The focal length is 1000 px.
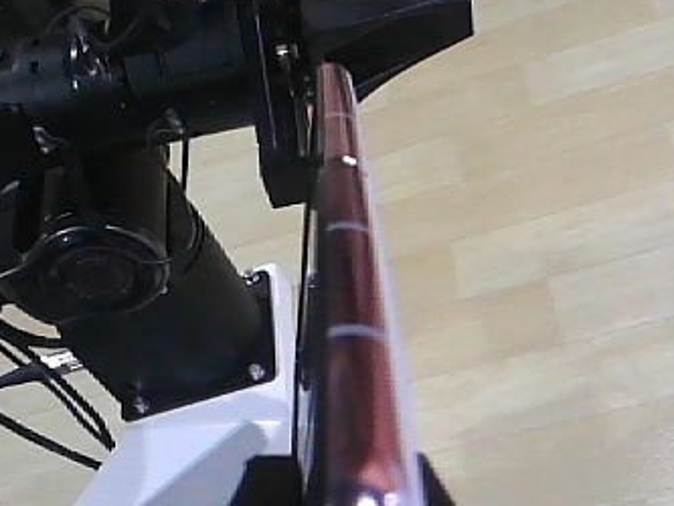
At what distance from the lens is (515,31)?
1.942 meters

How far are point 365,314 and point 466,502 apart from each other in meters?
1.294

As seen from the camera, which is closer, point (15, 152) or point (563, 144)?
point (15, 152)

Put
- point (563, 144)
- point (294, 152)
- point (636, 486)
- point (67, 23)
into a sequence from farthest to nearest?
point (563, 144)
point (636, 486)
point (67, 23)
point (294, 152)

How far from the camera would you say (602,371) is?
1.416 metres

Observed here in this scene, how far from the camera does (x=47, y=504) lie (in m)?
1.567

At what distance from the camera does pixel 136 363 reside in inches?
19.39

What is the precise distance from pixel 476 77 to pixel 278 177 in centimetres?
157.3

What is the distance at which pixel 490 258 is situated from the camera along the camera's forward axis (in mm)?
1613

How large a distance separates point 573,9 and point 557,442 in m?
0.924

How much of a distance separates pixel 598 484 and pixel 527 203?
52.1 cm

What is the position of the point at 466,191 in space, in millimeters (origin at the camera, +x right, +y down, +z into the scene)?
(221, -105, 1722)

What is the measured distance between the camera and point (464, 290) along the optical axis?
1590 millimetres

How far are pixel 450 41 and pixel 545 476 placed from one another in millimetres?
1021

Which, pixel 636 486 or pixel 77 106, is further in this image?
pixel 636 486

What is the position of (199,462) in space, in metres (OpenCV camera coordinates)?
(-0.068, 0.105, 0.498)

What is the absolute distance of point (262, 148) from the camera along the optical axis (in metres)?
0.380

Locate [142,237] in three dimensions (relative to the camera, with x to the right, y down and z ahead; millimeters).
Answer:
(-80, -6, 416)

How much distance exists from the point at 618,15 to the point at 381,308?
1.893m

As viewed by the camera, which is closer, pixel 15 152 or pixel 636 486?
pixel 15 152

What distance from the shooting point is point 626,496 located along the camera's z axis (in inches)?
50.70

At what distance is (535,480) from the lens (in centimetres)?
134.2

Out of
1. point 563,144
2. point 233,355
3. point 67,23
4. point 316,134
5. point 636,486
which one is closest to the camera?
point 316,134
